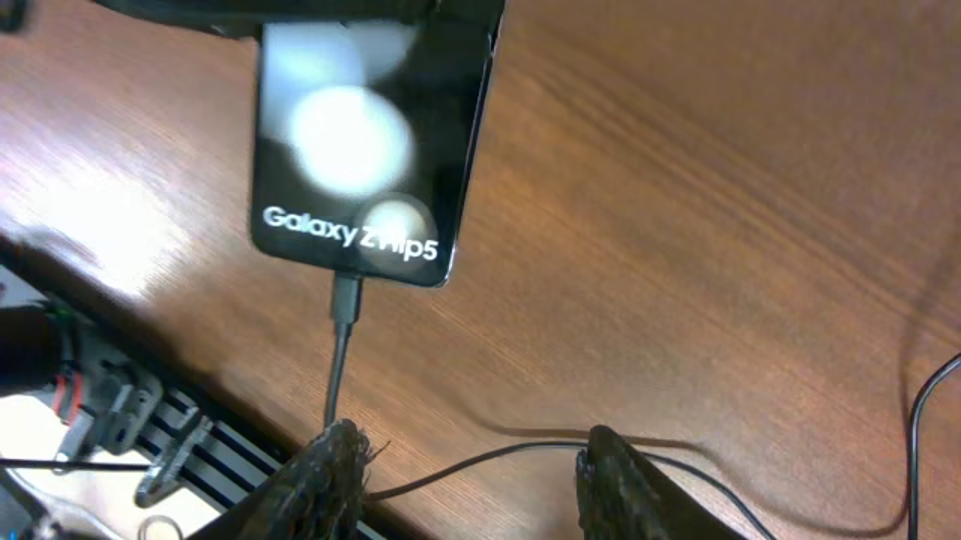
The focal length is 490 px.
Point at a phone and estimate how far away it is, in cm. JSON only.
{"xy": [371, 89], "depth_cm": 14.7}
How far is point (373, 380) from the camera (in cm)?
36.3
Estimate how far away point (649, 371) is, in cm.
34.1
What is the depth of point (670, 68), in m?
0.338
